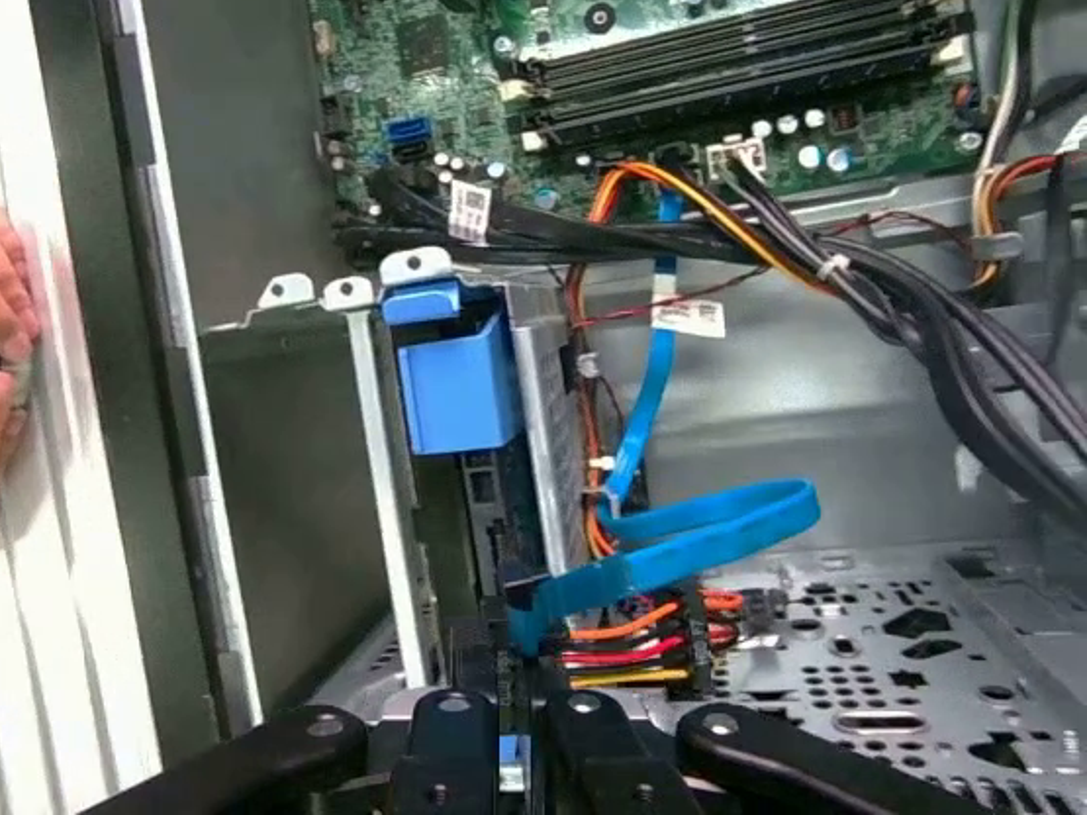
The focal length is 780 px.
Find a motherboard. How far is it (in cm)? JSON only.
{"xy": [523, 32], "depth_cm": 31.0}
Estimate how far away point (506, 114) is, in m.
0.314
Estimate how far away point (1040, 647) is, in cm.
21.7
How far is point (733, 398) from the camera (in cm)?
31.5
